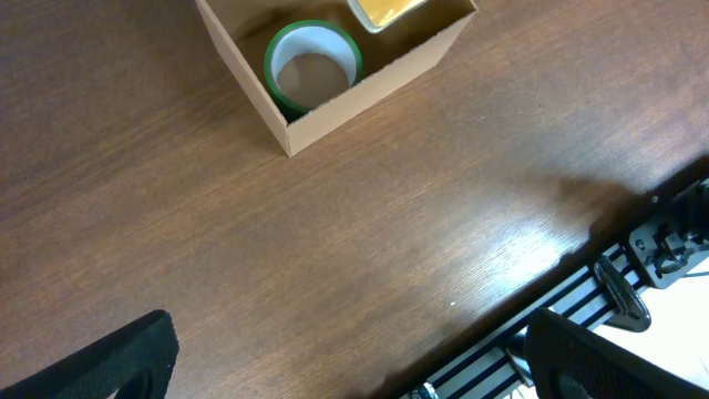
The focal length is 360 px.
How far does the spot at pixel (435,156) lie from the point of view of this shot? (in centimetres)
=> 38.6
Please determine how far apart the spot at pixel (524,152) and the spot at pixel (435,156) are. (in centimetres)
=> 10.4
Let me know the depth of the spot at pixel (607,378). (in centimetres)
=> 6.6
